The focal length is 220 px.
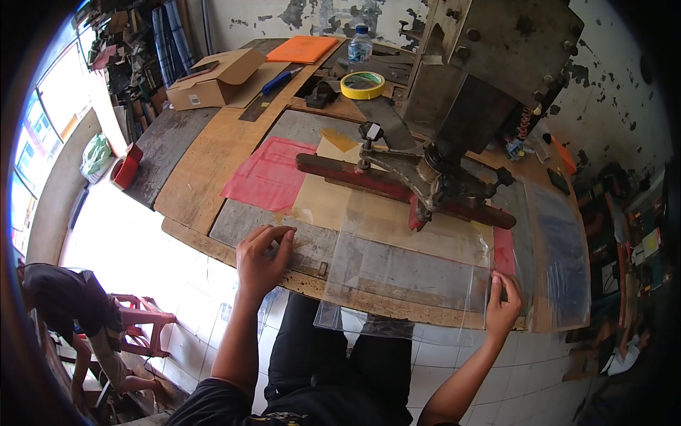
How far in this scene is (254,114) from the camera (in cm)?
53.7

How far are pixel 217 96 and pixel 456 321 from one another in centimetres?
84.0

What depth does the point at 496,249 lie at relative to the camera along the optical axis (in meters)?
0.410

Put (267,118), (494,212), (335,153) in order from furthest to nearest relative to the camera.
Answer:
(267,118)
(335,153)
(494,212)

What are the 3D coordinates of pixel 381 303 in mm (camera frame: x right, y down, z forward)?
(61, 160, 353)

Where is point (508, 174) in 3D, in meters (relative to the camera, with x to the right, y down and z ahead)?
(0.284, -0.064, 0.303)

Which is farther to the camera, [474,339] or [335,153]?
[335,153]

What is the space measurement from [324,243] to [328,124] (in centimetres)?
31.7

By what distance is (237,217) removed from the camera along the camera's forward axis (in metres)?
0.396

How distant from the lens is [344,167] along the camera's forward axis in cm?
39.5

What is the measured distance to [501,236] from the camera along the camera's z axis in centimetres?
42.4

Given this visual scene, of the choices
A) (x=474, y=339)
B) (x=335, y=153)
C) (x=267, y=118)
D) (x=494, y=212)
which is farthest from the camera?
(x=267, y=118)

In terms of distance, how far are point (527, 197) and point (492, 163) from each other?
6.21 inches

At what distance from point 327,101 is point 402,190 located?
36.8 cm

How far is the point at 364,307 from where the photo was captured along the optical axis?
349 millimetres

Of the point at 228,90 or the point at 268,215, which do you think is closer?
the point at 268,215

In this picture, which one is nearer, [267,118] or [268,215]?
[268,215]

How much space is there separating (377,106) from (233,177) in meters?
0.340

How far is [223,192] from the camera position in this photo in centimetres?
41.9

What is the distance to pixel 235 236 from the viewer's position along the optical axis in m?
0.378

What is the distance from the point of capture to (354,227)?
0.404m

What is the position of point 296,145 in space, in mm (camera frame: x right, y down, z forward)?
(-117, -156, 493)

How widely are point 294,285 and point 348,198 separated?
0.639 feet
